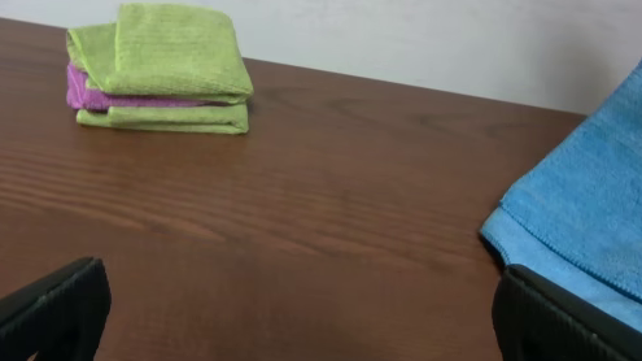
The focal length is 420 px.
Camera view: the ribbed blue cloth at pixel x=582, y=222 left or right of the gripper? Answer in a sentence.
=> The lateral correction needed for the ribbed blue cloth is to the right.
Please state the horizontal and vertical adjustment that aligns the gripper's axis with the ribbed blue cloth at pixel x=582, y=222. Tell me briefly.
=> Move 0.265 meters right and 0.173 meters down.
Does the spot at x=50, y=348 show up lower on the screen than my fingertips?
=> Yes.
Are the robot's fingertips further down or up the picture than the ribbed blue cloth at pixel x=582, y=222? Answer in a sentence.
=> The robot's fingertips are further down in the picture.
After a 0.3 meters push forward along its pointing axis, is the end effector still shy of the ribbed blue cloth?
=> no
